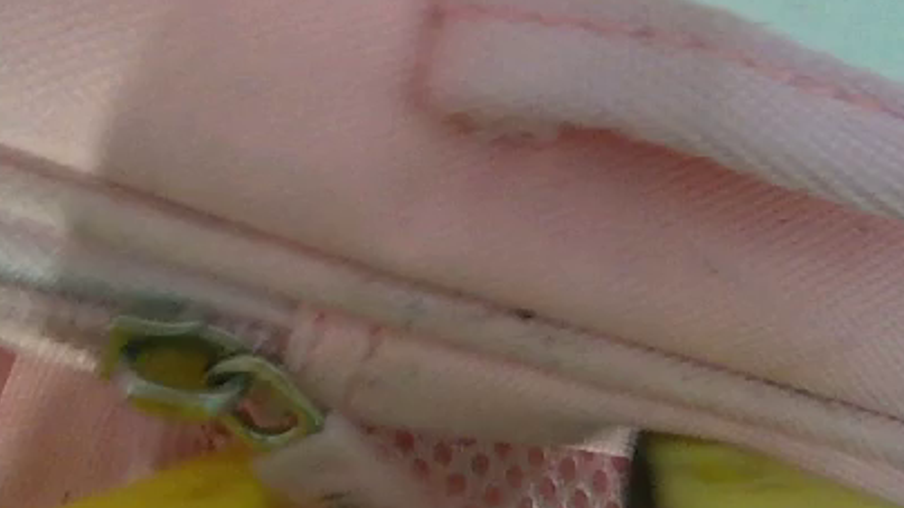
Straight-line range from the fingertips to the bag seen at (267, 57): 51 millimeters.
